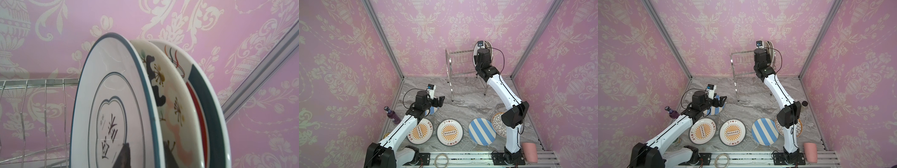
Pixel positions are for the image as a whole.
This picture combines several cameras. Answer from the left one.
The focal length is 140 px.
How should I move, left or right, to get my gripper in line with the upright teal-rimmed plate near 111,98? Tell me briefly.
Confirmed: left.
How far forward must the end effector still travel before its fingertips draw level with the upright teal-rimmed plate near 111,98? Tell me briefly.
Around 7.1 centimetres forward.
